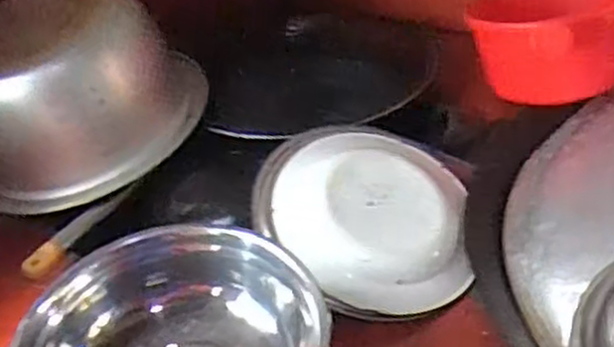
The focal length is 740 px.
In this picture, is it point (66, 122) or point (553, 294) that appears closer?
point (553, 294)

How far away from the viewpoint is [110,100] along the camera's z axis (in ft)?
2.603

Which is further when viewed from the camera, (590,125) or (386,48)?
(386,48)

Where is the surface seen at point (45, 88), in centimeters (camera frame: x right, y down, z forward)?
(-26.8, -8.6, 76.8)

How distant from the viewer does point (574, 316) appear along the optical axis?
66.9cm

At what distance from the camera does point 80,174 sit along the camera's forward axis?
0.789m

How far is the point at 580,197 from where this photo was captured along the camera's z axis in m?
0.747

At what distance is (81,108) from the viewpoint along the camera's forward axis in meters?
0.781

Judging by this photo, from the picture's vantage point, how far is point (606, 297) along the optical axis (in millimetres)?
623

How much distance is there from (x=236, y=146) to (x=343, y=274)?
24.4 cm

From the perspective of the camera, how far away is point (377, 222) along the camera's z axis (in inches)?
27.79

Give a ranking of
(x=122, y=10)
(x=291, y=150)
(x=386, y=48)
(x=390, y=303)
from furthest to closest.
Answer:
(x=386, y=48) > (x=122, y=10) > (x=291, y=150) > (x=390, y=303)

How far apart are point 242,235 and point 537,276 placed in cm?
32.1

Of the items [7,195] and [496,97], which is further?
[496,97]

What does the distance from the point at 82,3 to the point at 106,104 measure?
13.1 centimetres

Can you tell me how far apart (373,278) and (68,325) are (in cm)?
26.9

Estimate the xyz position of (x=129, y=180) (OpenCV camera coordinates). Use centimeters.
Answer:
(-19.5, 0.8, 82.3)

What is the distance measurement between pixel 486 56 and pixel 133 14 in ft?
1.390

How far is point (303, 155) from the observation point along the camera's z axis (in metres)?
0.737

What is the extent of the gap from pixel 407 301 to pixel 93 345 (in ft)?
0.912

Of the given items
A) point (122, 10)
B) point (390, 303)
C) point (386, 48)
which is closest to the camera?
point (390, 303)

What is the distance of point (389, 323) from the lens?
27.02 inches

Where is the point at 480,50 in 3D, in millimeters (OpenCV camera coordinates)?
(214, -152, 916)
